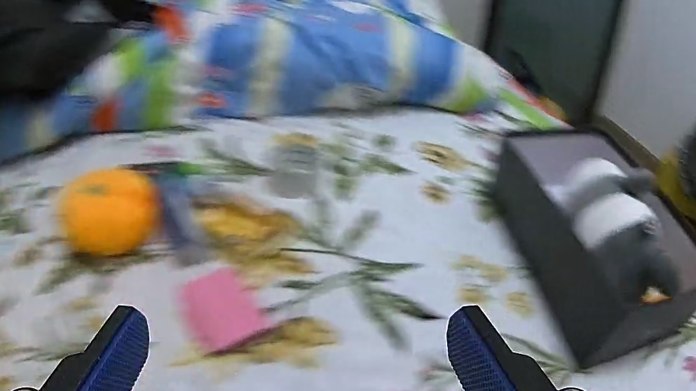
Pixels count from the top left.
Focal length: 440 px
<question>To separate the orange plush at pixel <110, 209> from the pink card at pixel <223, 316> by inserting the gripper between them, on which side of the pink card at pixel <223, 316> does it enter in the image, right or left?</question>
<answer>Left.</answer>
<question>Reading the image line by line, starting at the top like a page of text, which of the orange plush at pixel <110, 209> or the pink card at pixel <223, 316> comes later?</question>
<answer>The pink card.</answer>
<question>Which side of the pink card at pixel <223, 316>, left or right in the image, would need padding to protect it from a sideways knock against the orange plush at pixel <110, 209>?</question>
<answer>Left.</answer>
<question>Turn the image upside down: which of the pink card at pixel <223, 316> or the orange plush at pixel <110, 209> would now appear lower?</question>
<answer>The orange plush.</answer>
